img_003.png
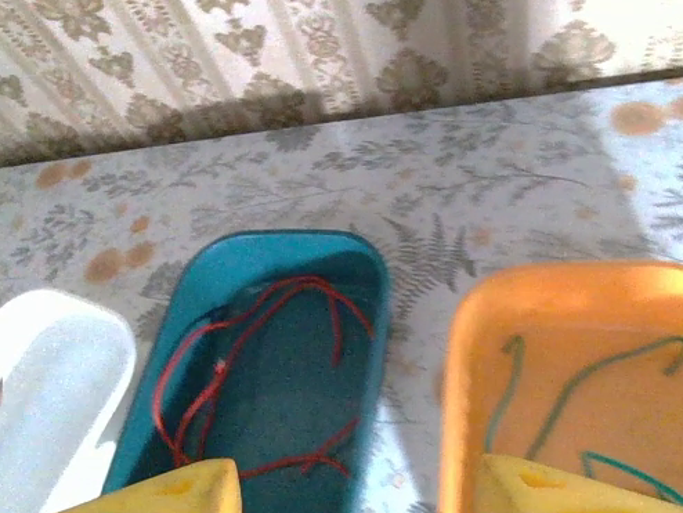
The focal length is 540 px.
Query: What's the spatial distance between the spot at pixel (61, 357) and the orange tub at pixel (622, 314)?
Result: About 45.6 cm.
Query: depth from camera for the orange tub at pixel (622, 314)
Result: About 34.1 cm.
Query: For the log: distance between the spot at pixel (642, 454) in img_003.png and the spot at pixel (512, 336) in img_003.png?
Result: About 10.3 cm.
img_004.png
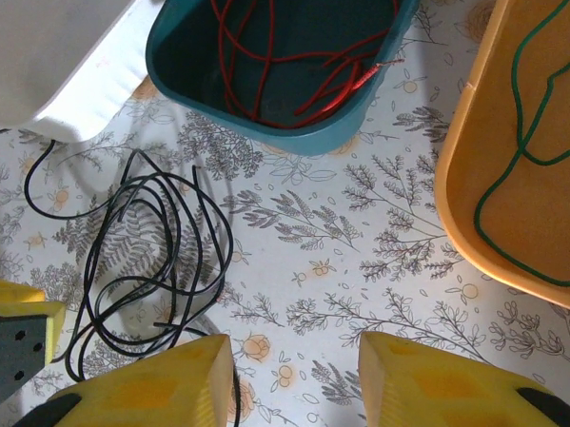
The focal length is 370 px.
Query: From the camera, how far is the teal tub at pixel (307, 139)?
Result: About 21.9 cm.
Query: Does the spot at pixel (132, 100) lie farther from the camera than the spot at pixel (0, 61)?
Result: No.
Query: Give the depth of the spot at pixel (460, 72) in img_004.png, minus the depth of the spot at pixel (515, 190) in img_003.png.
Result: -17.9 cm.
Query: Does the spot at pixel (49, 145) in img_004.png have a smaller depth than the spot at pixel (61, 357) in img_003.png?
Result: Yes.
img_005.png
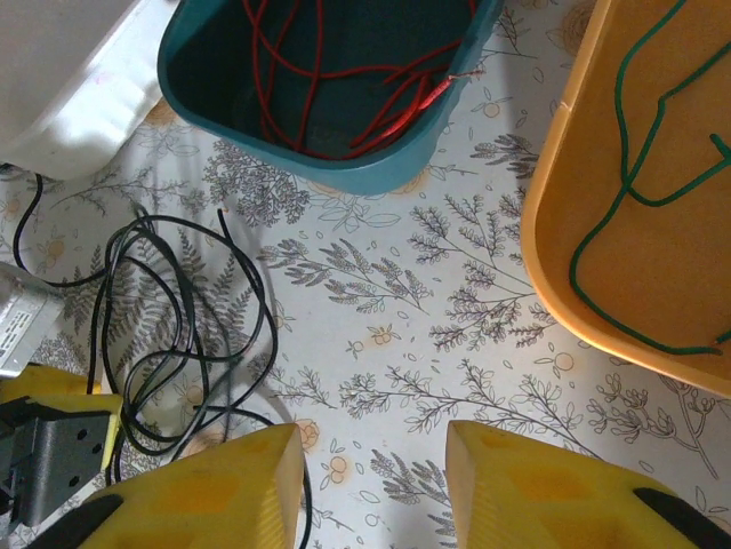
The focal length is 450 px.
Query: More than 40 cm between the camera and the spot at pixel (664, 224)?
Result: No.
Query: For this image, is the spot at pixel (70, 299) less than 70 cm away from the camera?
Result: Yes.
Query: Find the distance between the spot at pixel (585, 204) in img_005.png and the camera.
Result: About 23.4 cm.
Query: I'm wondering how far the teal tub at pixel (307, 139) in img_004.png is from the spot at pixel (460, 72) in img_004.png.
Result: About 13.2 cm.
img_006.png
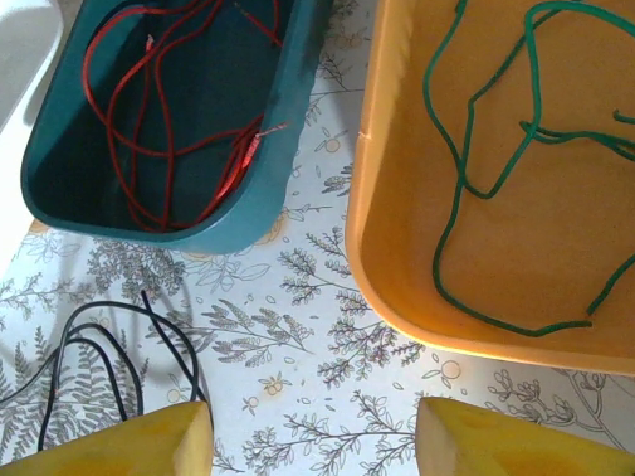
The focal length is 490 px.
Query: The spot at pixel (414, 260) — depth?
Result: About 26.2 cm.
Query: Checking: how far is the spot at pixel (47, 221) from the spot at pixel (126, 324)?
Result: About 8.2 cm.
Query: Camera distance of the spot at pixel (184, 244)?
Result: About 24.8 cm.
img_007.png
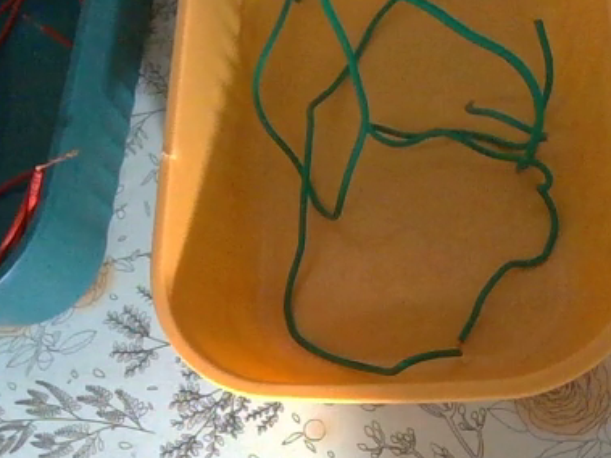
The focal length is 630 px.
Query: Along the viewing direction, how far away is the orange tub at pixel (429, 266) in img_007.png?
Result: About 26.1 cm.
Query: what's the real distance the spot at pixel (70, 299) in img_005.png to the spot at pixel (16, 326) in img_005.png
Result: About 12.7 cm.
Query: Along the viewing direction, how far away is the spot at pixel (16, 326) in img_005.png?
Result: About 18.8 cm.
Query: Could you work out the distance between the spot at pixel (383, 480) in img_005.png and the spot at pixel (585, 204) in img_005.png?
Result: About 18.0 cm.
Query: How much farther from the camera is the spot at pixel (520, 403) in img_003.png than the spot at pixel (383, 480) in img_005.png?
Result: 11.1 cm.
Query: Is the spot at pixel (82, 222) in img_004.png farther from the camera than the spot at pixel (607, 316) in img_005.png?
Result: Yes.
